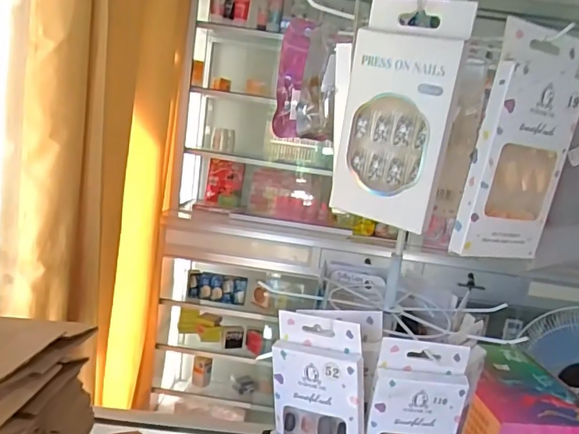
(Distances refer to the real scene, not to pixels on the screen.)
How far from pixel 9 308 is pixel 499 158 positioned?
3.797 feet

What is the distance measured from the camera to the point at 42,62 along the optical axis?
1063 mm

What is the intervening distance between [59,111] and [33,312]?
1.481 feet

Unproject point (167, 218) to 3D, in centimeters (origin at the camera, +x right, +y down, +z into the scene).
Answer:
(-44.2, 0.6, 187.3)

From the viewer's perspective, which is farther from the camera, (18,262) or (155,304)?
(155,304)

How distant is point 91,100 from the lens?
1.159 metres

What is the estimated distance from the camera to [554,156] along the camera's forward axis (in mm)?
326

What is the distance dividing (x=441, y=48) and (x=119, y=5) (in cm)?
110.4

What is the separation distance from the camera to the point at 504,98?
0.295m

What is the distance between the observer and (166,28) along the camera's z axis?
1500mm

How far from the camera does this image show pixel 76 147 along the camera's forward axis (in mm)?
1145

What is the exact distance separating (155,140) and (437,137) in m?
1.351

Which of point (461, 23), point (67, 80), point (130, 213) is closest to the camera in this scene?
point (461, 23)

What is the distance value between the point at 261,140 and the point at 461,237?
6.012ft

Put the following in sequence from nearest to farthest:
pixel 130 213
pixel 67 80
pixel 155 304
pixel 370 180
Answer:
pixel 370 180 → pixel 67 80 → pixel 130 213 → pixel 155 304

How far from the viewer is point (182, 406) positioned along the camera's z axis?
1.998 m

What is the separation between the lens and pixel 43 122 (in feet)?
3.577

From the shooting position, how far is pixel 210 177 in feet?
7.102

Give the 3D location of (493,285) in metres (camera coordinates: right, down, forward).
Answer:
(0.730, 0.245, 1.779)

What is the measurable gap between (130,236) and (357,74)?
1.316 m

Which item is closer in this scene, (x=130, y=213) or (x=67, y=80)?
(x=67, y=80)

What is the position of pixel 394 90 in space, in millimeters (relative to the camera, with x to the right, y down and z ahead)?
(66, -78, 316)

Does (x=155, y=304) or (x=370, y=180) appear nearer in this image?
(x=370, y=180)
